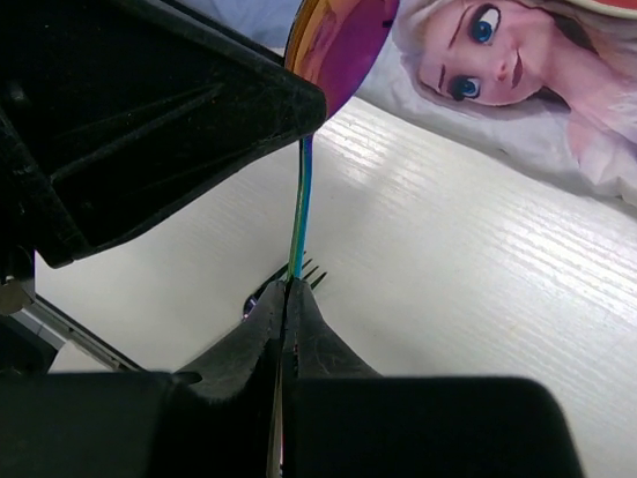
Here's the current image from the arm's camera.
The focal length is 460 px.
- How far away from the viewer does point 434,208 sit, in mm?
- 254 mm
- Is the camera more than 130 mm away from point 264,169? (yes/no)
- Yes
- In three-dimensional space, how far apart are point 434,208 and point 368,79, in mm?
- 80 mm
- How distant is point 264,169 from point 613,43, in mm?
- 195 mm
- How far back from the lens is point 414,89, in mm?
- 245 mm
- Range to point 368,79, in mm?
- 249 mm
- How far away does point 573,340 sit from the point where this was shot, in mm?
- 239 mm
